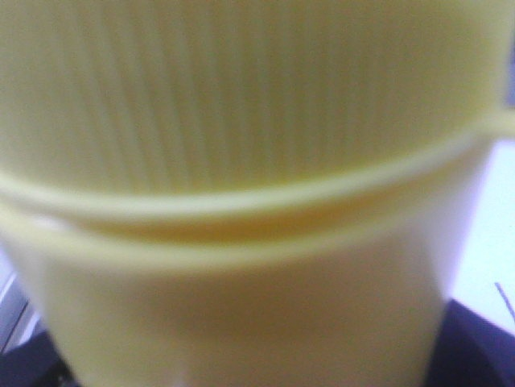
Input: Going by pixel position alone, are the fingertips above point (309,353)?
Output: Yes.
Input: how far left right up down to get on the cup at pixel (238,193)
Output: Left: 0.010 meters / up: 0.009 meters.
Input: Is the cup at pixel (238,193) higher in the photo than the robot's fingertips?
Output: Yes.
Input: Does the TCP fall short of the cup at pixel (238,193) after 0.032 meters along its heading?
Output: Yes.
